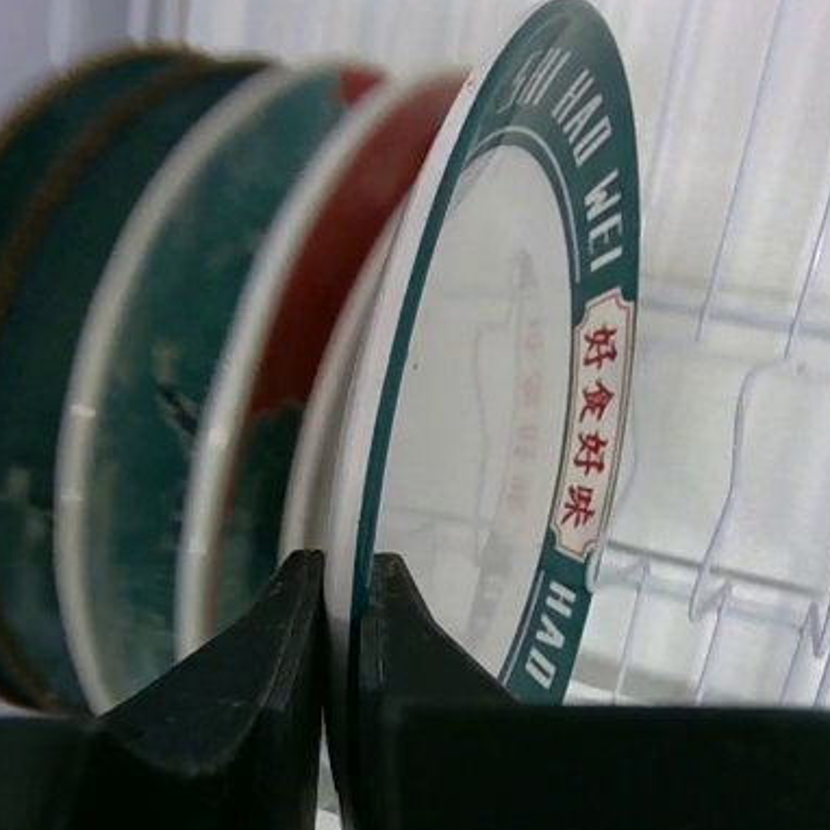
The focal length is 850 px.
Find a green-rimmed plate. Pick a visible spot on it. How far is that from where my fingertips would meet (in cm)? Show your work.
Where the fingertips would meet: pixel (345, 567), depth ≈ 14.9 cm
Green-rimmed plate: pixel (179, 268), depth ≈ 18.3 cm
Forward = object depth − fingertip depth = 18.3 − 14.9 = 3.4 cm
Right of the fingertips ≈ -3.7 cm
Down from the fingertips ≈ -6.1 cm
Distance = √(forward² + right² + down²) = √(3.4² + (-3.7)² + (-6.1)²) = 7.9 cm
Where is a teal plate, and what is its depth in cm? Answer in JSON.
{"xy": [18, 348], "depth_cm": 18.4}
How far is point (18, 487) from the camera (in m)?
0.189
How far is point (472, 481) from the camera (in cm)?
22.0
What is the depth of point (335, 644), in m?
0.118
